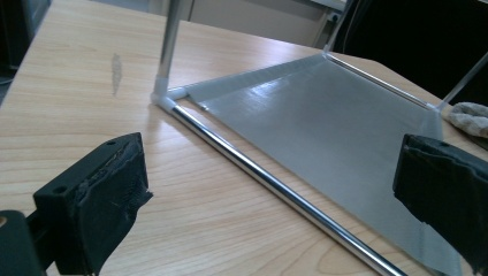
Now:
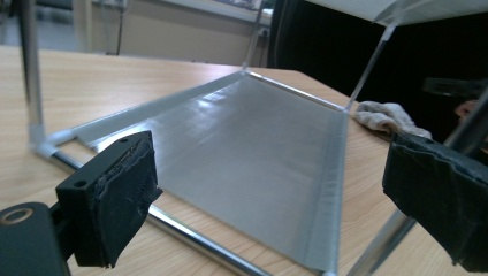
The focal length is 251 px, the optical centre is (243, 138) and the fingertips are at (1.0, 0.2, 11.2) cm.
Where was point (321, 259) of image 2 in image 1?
[441, 261]
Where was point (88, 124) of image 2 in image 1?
[196, 85]
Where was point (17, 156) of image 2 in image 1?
[143, 105]
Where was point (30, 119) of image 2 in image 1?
[159, 73]
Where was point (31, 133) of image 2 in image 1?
[156, 86]
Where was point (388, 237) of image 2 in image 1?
out of view
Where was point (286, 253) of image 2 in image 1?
[400, 246]
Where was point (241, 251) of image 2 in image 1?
[354, 233]
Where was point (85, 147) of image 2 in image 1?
[196, 106]
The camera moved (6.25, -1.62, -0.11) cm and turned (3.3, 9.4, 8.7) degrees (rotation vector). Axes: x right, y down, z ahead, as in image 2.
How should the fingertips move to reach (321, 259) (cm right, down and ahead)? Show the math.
Same point in image 1: (441, 261)
Lens distortion: small
Without the rotation = (441, 261) rotated by (-3.3, -9.4, -8.7) degrees = (401, 238)
Parallax in x = 401 − 321 = 80 px
Pixels from centre = 401 − 243 = 158 px
Depth = (focal length × move right − pixels from centre × move ahead) / parallax = (251 × 6.25 − 158 × (-0.11)) / 80 = (1568.75 − (-17.38)) / 80 = 1586.13 / 80 = 19.8 cm
Right of the camera = (x − centre x) × depth / focal length = (321 − 243) × 19.8 / 251 = 6.2 cm
Down from the camera = (y − centre y) × depth / focal length = (259 − 138) × 19.8 / 251 = 9.5 cm
From the fingertips = (right, down, depth) − fingertips = (6.2, 9.5, 19.8) − (1.0, 0.2, 11.2) = (5.2, 9.3, 8.6) cm
Would closing now pinch that exact spot? no
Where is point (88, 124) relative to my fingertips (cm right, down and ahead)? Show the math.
Same point in image 1: (196, 85)
Lens distortion: small
Without the rotation = (196, 85) rotated by (-3.3, -9.4, -8.7) degrees = (146, 109)
Parallax in x = 146 − 88 = 58 px
Pixels from centre = 146 − 243 = -97 px
Depth = (focal length × move right − pixels from centre × move ahead) / parallax = (251 × 6.25 − (-97) × (-0.11)) / 58 = (1568.75 − 10.67) / 58 = 1558.08 / 58 = 26.9 cm
Right of the camera ≈ -16.9 cm
Down from the camera ≈ -1.4 cm
From the fingertips = (right, down, depth) − fingertips = (-16.9, -1.4, 26.9) − (1.0, 0.2, 11.2) = (-17.9, -1.6, 15.7) cm
Would closing now pinch that exact spot? no
